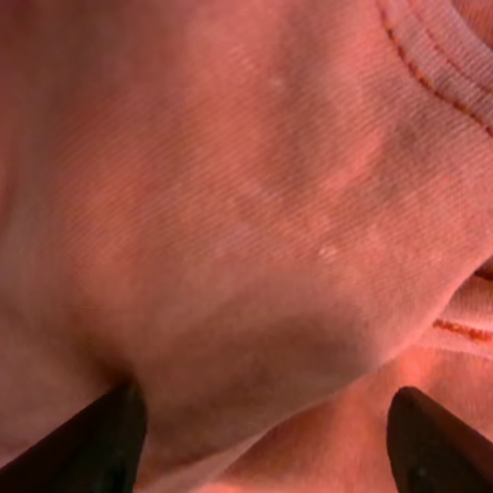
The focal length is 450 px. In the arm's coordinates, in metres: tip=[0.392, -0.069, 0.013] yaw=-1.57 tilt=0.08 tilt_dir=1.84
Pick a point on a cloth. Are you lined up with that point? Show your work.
Cloth: at (285, 207)
Spot straight below the gripper: (263, 408)
Offset right in the image ~ 0.004 m
Offset up in the image ~ 0.046 m
Image right, in the arm's axes = (cos(yaw), sin(yaw)) = (cos(-1.57), sin(-1.57)) = (0.001, -1.000)
Image up, in the arm's axes = (-sin(yaw), cos(yaw)) = (1.000, 0.001)
Move = offset right * image right + offset up * image up = 0.004 * (0.001, -1.000) + 0.046 * (1.000, 0.001) = (0.046, -0.004) m
Goal = tip + move = (0.392, -0.069) + (0.046, -0.004) = (0.438, -0.073) m
Distance to move = sqrt(0.046**2 + (-0.004)**2) = 0.046 m
Lined up (within 0.02 m)? 0.046 >= 0.02, so no
